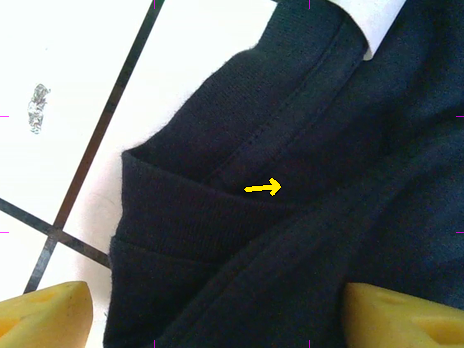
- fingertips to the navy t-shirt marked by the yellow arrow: 3.8 cm
